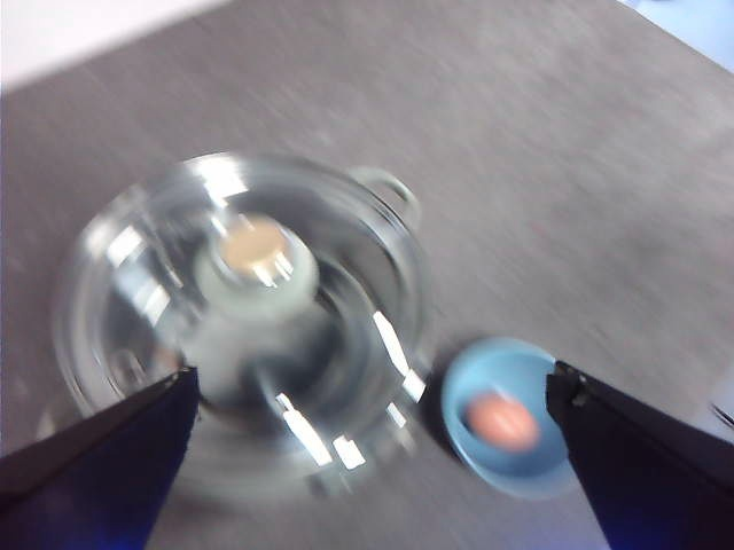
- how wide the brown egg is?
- Close to 3.9 centimeters.
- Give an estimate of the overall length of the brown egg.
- Roughly 6.2 centimeters at its longest.
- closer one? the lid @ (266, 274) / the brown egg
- It looks like the lid is nearer.
